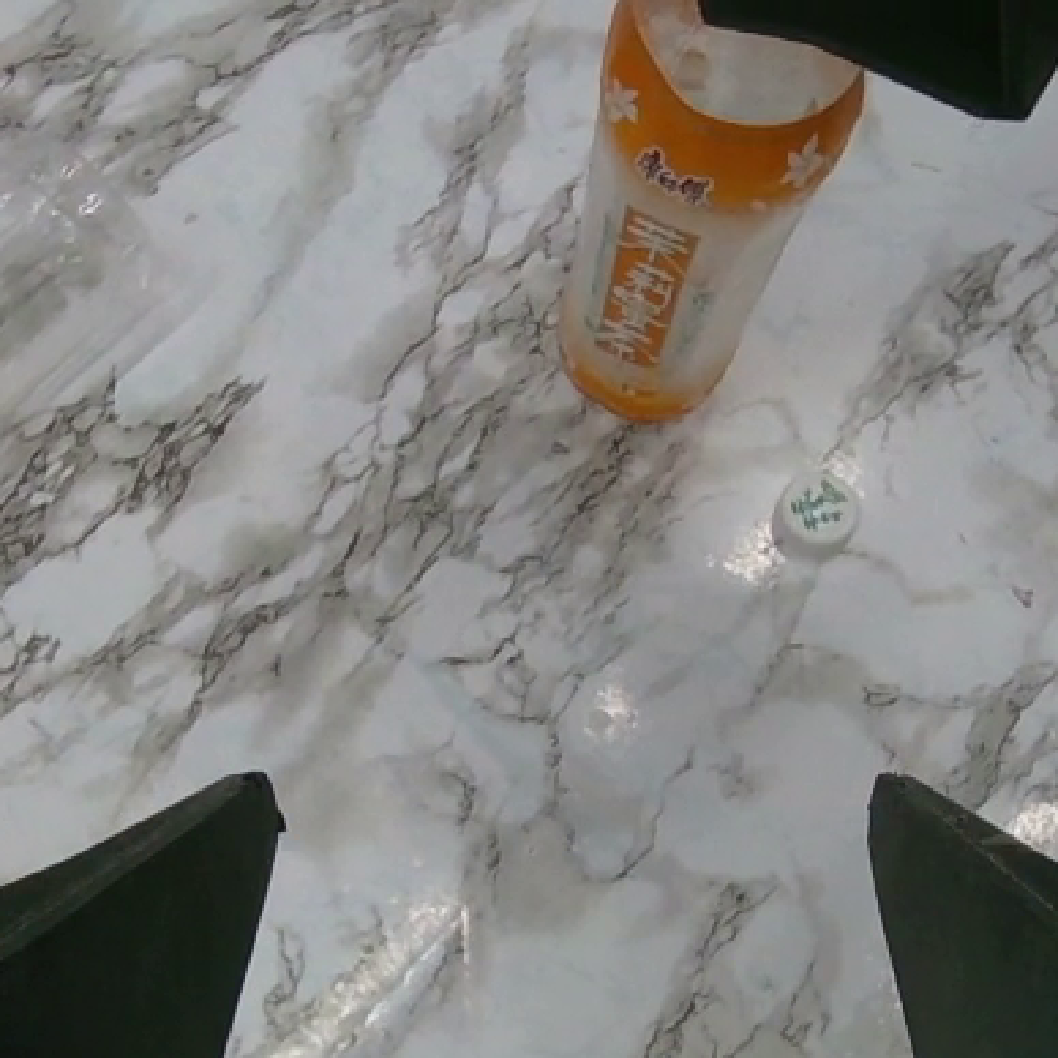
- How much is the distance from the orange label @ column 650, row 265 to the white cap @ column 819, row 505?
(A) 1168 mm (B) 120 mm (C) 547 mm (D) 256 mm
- B
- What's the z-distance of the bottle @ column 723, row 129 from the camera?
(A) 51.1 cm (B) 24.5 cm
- B
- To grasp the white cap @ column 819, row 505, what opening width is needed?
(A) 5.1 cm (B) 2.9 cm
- B
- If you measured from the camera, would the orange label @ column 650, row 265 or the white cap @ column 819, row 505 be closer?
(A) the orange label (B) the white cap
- A
